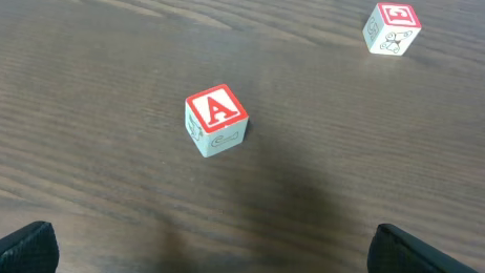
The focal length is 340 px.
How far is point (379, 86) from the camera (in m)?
0.269
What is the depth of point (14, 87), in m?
0.247
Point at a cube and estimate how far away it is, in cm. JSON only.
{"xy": [215, 114], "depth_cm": 20.7}
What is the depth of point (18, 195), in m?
0.203
